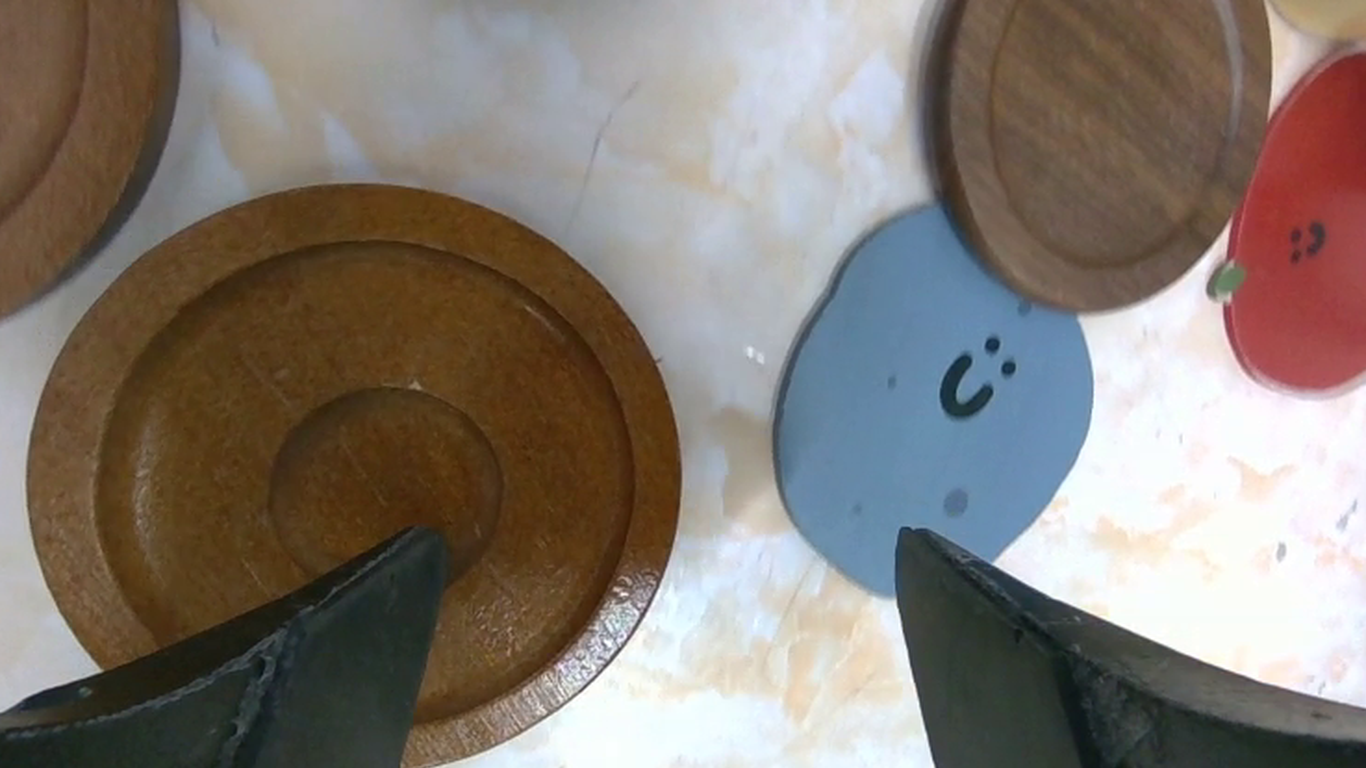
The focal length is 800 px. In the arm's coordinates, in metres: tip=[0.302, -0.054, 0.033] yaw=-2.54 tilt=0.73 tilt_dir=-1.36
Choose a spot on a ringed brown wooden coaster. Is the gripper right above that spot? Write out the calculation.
Ringed brown wooden coaster: at (353, 370)
Spot straight below the gripper: (649, 535)
Error right in the picture: about -0.052 m
Error up in the picture: about 0.033 m
Picture right, in the arm's axes = (cos(yaw), sin(yaw)) = (cos(-2.54), sin(-2.54)) = (-0.824, -0.566)
Picture up, in the arm's axes = (-sin(yaw), cos(yaw)) = (0.566, -0.824)
Move = error right * picture right + error up * picture up = -0.052 * (-0.824, -0.566) + 0.033 * (0.566, -0.824) = (0.062, 0.002) m
Goal = tip + move = (0.302, -0.054) + (0.062, 0.002) = (0.364, -0.052) m
Distance to move = sqrt(0.062^2 + 0.002^2) = 0.062 m
Lined up (within 0.02 m)? 0.062 >= 0.02, so no
